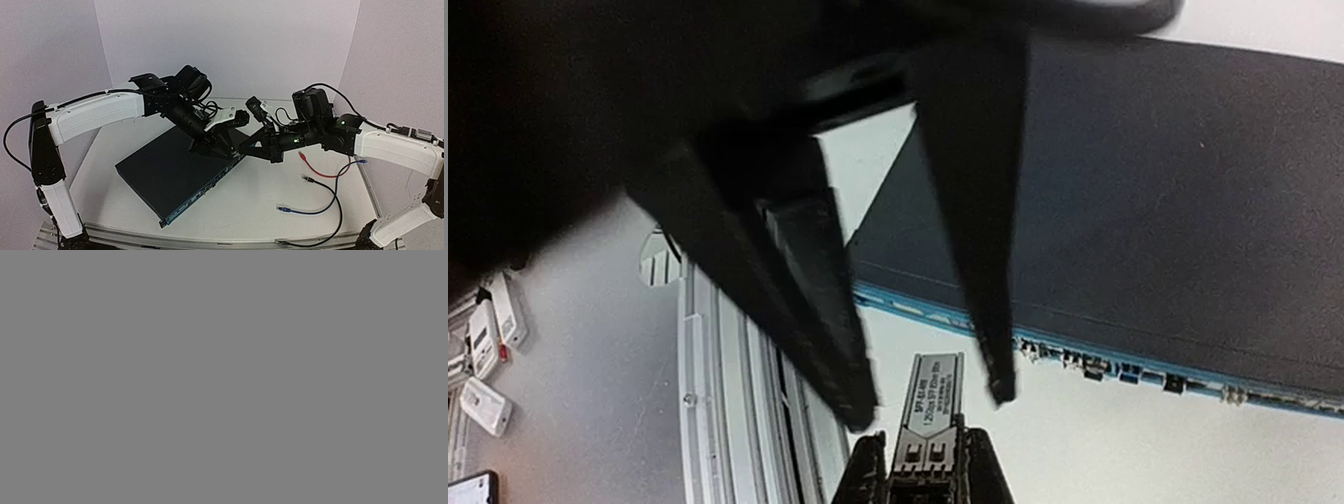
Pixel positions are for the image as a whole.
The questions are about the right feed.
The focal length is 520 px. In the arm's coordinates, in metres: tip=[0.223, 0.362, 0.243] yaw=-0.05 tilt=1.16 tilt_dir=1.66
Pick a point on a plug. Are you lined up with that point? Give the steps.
Plug: pixel (929, 410)
Going straight down, the gripper lands at: (921, 460)
Error right in the picture ≈ -0.002 m
Error up in the picture ≈ 0.014 m
Picture right, in the arm's axes = (cos(yaw), sin(yaw)) = (cos(-0.05), sin(-0.05)) = (0.999, -0.050)
Picture up, in the arm's axes = (-sin(yaw), cos(yaw)) = (0.050, 0.999)
Move = error right × picture right + error up × picture up = -0.002 × (0.999, -0.050) + 0.014 × (0.050, 0.999) = (-0.001, 0.014) m
Goal = tip + move = (0.223, 0.362) + (-0.001, 0.014) = (0.222, 0.376) m
Distance to move = √((-0.001)² + 0.014²) = 0.014 m
Lined up (within 0.02 m)? 0.014 < 0.02, so yes
